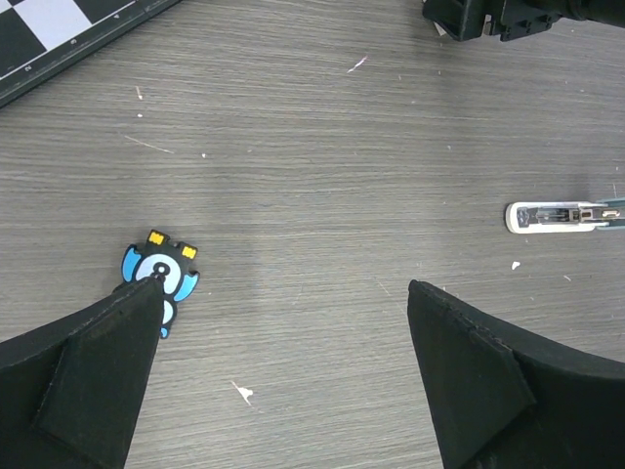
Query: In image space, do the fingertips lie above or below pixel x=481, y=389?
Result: above
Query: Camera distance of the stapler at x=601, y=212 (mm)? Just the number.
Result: 403
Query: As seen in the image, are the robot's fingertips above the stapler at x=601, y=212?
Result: no
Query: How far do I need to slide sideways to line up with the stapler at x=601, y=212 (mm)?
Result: 301 right
